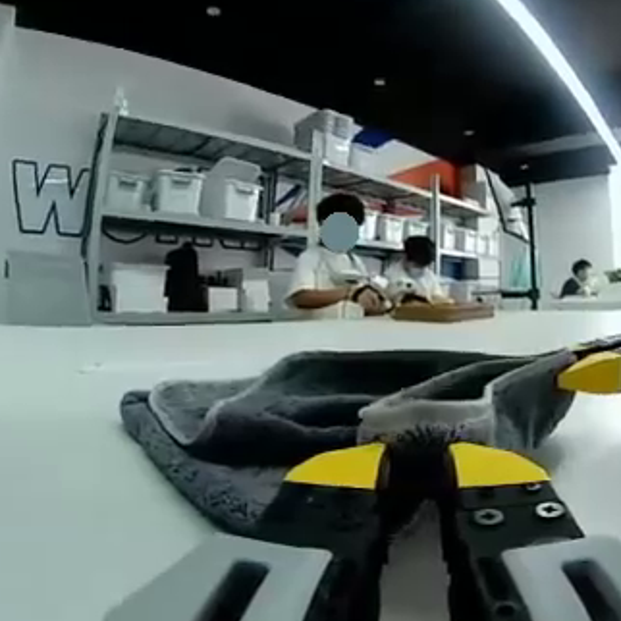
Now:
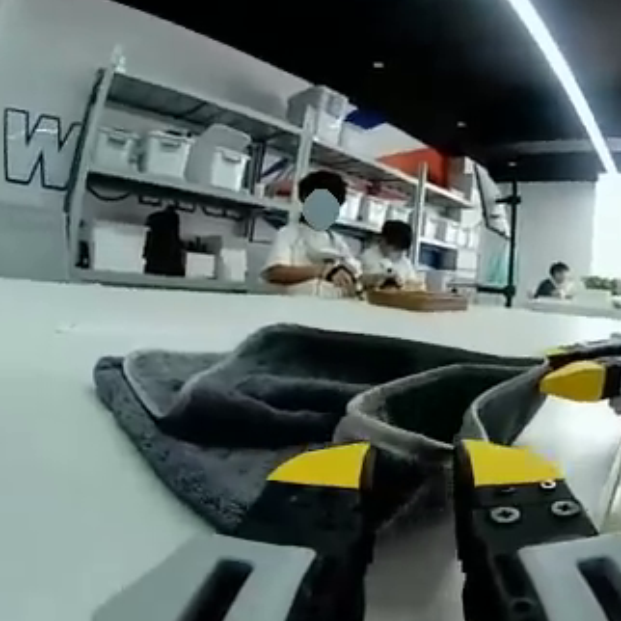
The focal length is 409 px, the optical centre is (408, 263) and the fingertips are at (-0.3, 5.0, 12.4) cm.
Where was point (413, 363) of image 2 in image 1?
[441, 368]
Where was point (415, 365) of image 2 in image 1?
[443, 370]
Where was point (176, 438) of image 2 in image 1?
[204, 461]
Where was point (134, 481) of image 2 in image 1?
[162, 506]
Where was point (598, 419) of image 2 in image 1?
out of view
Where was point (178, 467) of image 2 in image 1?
[206, 486]
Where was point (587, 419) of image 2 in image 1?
[617, 413]
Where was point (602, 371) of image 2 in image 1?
out of view
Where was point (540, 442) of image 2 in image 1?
[569, 439]
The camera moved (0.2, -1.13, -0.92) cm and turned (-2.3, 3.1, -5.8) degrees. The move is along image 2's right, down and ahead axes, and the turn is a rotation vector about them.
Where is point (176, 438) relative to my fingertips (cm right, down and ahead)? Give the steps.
Same point in image 1: (204, 461)
Lens distortion: too large to triangulate
Depth: about 20.7 cm
Right of the camera: about -14.4 cm
Down from the camera: about 10.9 cm
Offset = (right, down, depth) - fingertips = (-14.4, 10.9, 20.7) - (-0.3, 5.0, 12.4) = (-14.1, 5.9, 8.3) cm
Between the fingers? no
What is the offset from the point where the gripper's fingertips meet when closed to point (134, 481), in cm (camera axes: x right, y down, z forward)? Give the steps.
Same point in image 1: (162, 506)
Lens distortion: too large to triangulate
Depth: about 17.4 cm
Right of the camera: about -16.1 cm
Down from the camera: about 12.8 cm
Offset = (right, down, depth) - fingertips = (-16.1, 12.8, 17.4) - (-0.3, 5.0, 12.4) = (-15.8, 7.8, 5.0) cm
Between the fingers? no
